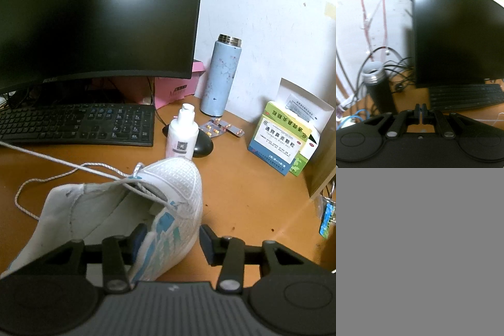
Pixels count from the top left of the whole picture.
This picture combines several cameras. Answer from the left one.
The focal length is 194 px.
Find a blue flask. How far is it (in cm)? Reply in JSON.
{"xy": [220, 77], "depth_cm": 39.2}
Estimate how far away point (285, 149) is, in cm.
32.5
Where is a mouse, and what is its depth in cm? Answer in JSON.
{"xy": [203, 147], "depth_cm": 34.0}
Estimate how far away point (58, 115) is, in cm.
35.4
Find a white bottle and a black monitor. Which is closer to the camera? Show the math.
White bottle: at (183, 137), depth ≈ 27.2 cm
Black monitor: at (78, 39), depth ≈ 24.6 cm
Depths: 24.6 < 27.2
Answer: black monitor
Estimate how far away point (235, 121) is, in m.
0.480
